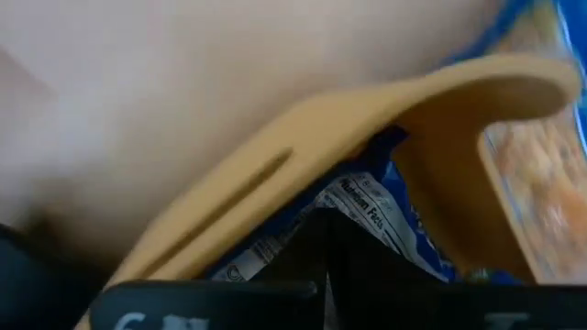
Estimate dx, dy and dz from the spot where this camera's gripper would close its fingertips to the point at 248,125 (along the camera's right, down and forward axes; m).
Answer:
(-0.029, -0.036, 0.007)

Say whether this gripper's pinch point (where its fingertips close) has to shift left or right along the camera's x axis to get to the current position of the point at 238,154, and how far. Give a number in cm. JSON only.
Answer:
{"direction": "left", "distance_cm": 3.2}

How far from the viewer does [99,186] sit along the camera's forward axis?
11.2cm

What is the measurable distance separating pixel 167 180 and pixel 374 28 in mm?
101

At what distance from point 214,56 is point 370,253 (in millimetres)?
84

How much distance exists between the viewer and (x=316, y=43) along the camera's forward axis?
111mm

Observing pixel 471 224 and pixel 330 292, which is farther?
pixel 471 224

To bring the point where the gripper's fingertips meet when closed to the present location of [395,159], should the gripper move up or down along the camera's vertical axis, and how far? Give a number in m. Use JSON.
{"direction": "up", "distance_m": 0.022}

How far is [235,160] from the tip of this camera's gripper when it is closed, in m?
0.04

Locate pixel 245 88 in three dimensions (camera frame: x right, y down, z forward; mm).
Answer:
(-19, -30, 112)

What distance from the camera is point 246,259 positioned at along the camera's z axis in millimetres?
97

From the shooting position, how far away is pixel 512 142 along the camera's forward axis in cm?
11.1

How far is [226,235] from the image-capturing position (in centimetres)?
7.5

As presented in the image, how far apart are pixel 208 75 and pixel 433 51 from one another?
0.09 m

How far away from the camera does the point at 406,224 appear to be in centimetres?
10.8

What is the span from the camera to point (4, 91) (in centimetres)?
9.5

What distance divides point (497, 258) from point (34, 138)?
183 mm

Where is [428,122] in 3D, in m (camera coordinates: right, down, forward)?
(0.045, -0.016, 0.100)

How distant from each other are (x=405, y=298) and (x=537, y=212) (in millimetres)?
115

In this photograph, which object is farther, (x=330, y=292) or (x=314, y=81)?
(x=314, y=81)

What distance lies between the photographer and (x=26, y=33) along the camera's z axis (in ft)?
0.30

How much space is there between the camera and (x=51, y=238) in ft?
0.38

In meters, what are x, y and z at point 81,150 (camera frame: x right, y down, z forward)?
(-0.078, -0.006, 0.106)

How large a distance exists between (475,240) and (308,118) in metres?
0.09

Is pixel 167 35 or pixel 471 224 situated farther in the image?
pixel 471 224
